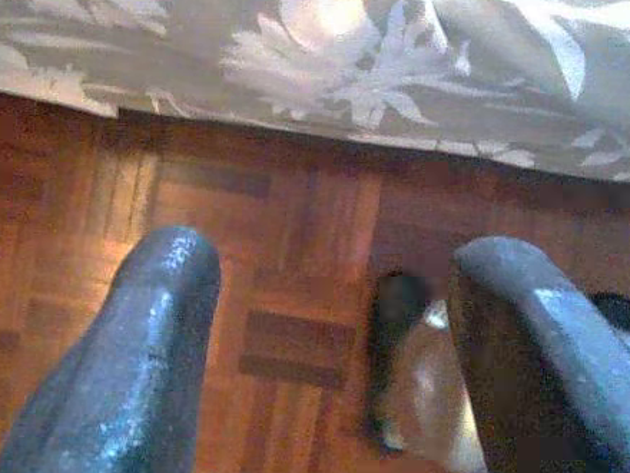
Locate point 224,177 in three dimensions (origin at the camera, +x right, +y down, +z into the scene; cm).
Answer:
(-10.2, -6.7, 64.4)

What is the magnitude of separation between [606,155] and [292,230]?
1.097ft

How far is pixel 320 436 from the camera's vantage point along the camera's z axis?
668 millimetres

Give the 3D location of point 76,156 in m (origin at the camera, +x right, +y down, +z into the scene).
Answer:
(-0.270, -0.090, 0.637)

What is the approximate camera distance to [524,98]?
340 mm

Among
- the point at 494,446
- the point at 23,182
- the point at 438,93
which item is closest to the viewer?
the point at 494,446

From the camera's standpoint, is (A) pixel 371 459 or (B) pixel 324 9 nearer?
(B) pixel 324 9

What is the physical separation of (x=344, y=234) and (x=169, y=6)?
1.315 feet

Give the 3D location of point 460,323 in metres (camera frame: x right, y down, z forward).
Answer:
(0.025, 0.015, 0.102)

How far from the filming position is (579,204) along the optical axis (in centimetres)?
66.3

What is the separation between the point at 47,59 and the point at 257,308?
35.4cm

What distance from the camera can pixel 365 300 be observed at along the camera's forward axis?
0.66 metres

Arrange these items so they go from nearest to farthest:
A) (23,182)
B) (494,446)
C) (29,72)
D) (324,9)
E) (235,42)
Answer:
1. (494,446)
2. (324,9)
3. (235,42)
4. (29,72)
5. (23,182)

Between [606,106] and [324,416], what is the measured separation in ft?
1.52

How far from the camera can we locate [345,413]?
0.67m

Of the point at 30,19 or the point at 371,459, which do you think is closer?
the point at 30,19

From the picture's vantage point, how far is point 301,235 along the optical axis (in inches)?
25.71

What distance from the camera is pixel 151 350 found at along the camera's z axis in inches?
2.52

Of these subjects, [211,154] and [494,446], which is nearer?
[494,446]

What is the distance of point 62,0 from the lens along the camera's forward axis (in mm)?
298

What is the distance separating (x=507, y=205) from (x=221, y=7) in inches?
18.45

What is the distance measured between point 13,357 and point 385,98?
53.8cm

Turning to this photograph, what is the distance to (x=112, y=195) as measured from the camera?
2.106 feet
